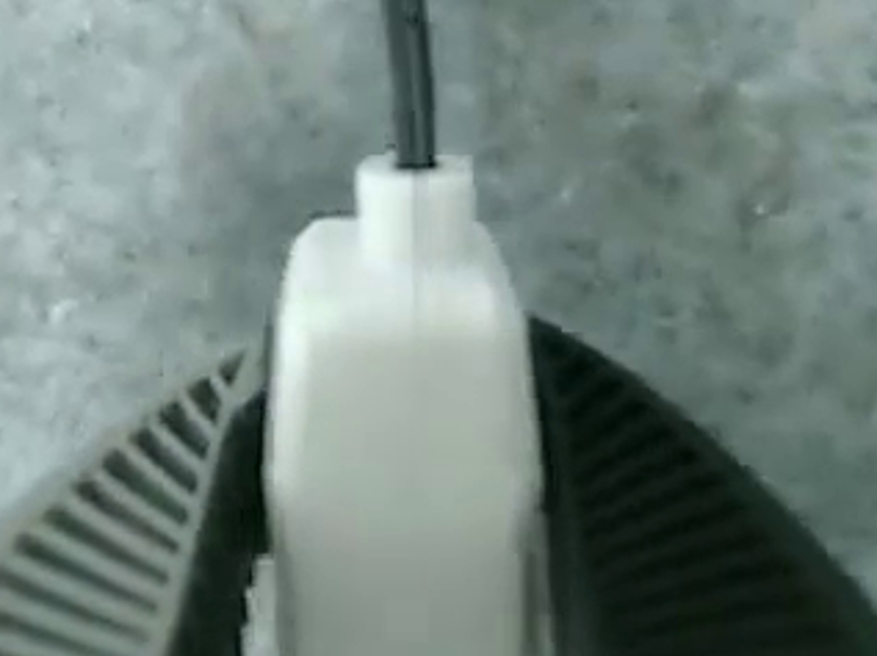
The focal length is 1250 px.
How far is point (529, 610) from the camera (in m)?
0.107
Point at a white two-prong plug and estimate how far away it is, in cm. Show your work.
Pixel: (394, 278)
Edge pixels: (264, 487), (540, 487)
Size in the image = 540 - 264 = 276 px
Actual size: about 2.3 cm
Depth = focal length * actual size / size in the image = 1250 * 2.3 / 276 = 10.4 cm
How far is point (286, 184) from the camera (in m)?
0.156
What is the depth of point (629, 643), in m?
0.084
